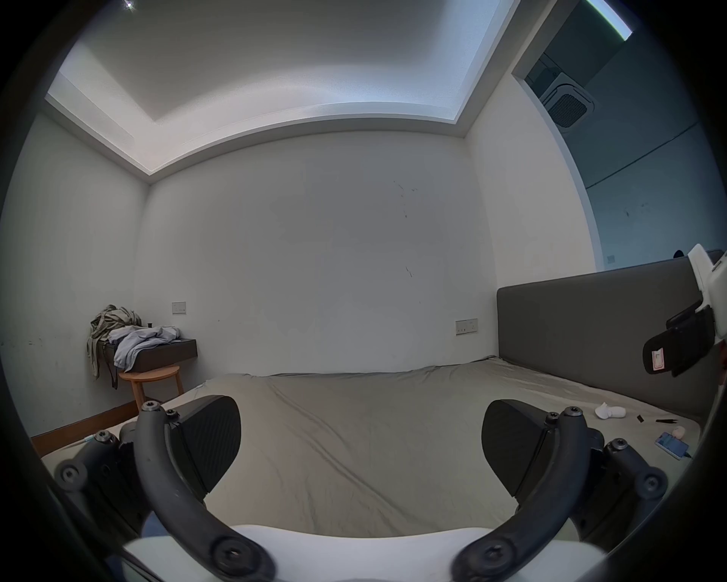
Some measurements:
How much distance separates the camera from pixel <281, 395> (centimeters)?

around 99.2 cm

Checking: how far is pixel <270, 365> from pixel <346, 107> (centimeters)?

around 212.0 cm

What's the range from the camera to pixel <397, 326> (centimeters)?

around 136.2 cm

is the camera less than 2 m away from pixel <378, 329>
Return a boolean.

true

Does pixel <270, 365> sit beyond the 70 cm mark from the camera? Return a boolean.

true

